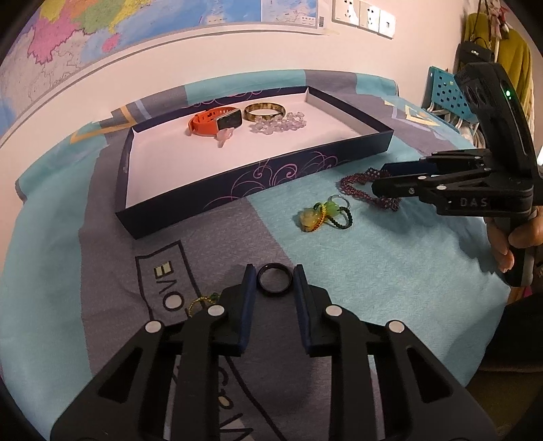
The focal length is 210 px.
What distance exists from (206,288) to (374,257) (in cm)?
11.8

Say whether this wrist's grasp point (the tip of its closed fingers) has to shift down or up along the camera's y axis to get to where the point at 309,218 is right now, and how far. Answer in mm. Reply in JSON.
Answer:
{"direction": "up", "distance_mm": 35}

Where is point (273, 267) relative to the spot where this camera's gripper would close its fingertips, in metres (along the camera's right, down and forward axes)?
(0.000, -0.003, 0.002)

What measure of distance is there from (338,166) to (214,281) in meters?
0.16

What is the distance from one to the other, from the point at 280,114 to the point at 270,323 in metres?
0.26

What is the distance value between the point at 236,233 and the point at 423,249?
15.3cm

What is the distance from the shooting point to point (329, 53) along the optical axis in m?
0.37

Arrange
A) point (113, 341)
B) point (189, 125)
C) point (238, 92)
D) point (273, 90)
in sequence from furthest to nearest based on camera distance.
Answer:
point (238, 92)
point (273, 90)
point (189, 125)
point (113, 341)

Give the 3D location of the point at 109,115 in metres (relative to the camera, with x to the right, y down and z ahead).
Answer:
(-0.289, -0.182, 0.246)

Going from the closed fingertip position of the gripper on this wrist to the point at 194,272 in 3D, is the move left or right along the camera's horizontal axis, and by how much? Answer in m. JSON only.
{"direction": "left", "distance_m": 0.052}

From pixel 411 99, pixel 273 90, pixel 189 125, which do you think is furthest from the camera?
pixel 411 99

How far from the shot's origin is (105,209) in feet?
0.53

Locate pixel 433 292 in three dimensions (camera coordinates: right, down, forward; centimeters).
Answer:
(12.0, 5.5, 11.5)

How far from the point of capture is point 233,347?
66 millimetres

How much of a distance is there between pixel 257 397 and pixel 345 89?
588mm

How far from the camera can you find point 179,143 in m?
0.23

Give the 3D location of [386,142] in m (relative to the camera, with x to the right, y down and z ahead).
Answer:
(0.138, -0.093, 0.215)

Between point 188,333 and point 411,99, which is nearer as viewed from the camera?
point 188,333

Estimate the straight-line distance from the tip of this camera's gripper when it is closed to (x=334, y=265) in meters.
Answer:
0.04

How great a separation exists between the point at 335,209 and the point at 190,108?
244 millimetres

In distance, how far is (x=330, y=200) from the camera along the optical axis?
0.567ft

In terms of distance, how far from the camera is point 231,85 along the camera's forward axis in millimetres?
326

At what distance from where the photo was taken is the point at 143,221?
5.30 inches

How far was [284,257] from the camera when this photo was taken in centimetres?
13.8

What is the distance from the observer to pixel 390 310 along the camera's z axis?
4.36 inches

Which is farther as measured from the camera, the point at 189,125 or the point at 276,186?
the point at 189,125

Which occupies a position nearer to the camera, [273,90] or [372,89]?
[273,90]
